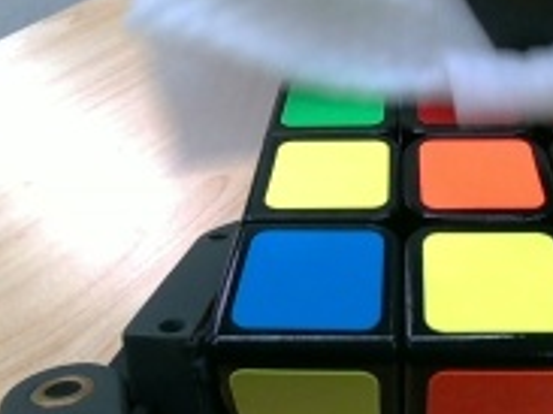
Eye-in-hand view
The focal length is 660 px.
Operator: Ranking pixel [55, 210] and pixel [83, 55] by distance from the camera, which comes out farther?
Robot: pixel [83, 55]
Operator: What is the distance between the camera and pixel [128, 246] (cm)? Digits only.
Robot: 28.3
Operator: Distance between pixel [55, 210] and pixel [83, 55] please
Use cm. Digits only.
Robot: 14.6
Operator: From where the camera is, is pixel [194, 1] the more distant one compared to pixel [1, 80]? Write 1 for yes and 0 for no.
Robot: 0
